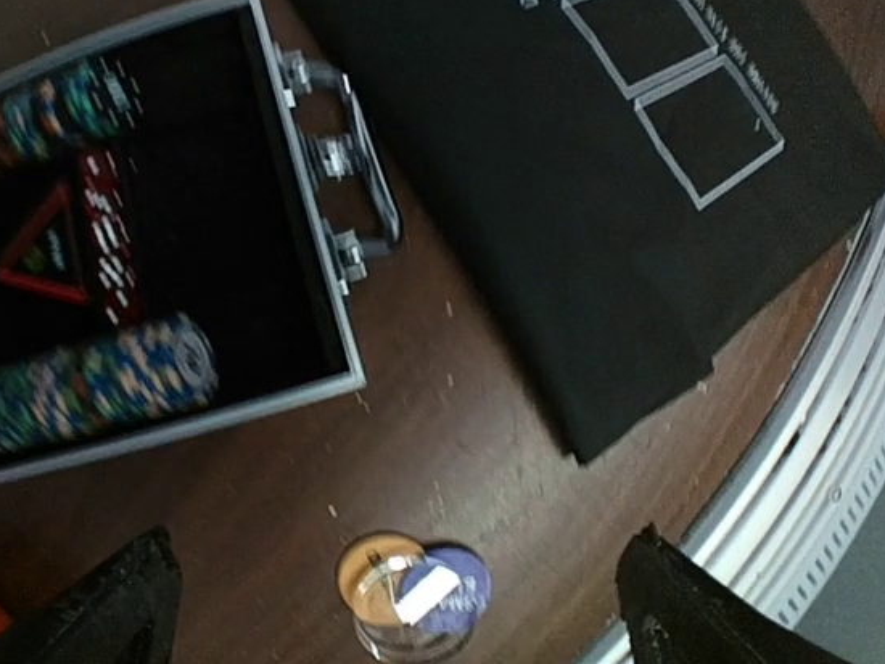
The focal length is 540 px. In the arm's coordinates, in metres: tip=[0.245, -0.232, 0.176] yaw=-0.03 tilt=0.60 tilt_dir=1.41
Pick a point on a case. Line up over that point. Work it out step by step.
Case: pixel (237, 246)
Spot straight below the gripper: (374, 454)
Gap right in the image ≈ -0.067 m
Gap up in the image ≈ 0.100 m
Image right, in the arm's axes = (cos(yaw), sin(yaw)) = (cos(-0.03), sin(-0.03)) = (1.000, -0.030)
Image up, in the arm's axes = (-sin(yaw), cos(yaw)) = (0.030, 1.000)
Move = gap right * image right + gap up * image up = -0.067 * (1.000, -0.030) + 0.100 * (0.030, 1.000) = (-0.064, 0.102) m
New position = tip + move = (0.245, -0.232) + (-0.064, 0.102) = (0.181, -0.130) m
Length of the move = sqrt((-0.064)^2 + 0.102^2) = 0.120 m
Lined up before the move (within 0.02 m)? 0.120 >= 0.02, so no
